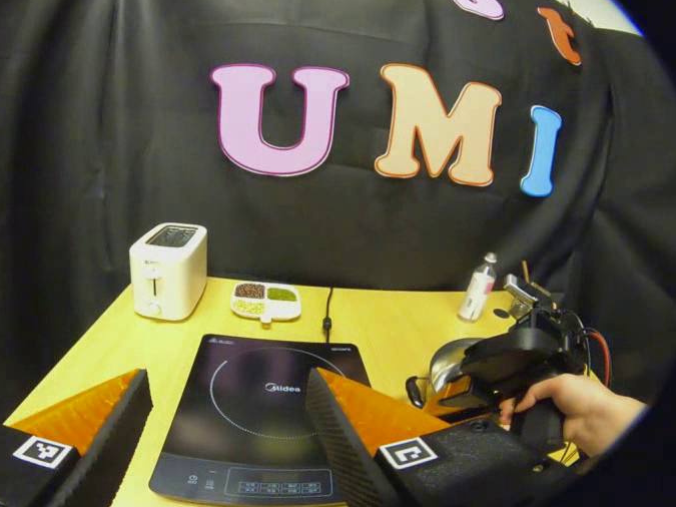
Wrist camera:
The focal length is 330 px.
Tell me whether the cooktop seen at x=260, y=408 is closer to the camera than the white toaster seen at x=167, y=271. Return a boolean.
True

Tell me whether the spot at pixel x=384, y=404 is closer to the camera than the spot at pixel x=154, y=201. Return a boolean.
True

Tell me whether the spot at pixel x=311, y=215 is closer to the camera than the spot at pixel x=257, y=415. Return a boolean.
False

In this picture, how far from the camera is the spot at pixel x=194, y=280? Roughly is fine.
Approx. 600 millimeters.

